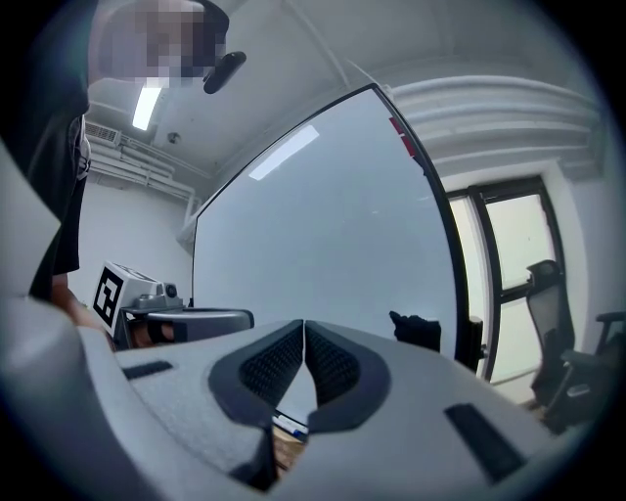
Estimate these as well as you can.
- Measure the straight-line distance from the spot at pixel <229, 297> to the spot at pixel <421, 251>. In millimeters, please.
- Best guess: 628 millimeters.
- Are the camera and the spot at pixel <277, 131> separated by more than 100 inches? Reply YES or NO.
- NO
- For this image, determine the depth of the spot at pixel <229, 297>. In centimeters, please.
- The spot at pixel <229, 297> sits about 53.0 centimeters away.
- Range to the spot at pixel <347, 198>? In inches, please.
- 11.9 inches or so.
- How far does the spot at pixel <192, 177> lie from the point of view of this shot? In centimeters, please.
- It's 213.7 centimeters away.
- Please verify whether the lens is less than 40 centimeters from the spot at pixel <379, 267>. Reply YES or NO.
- YES
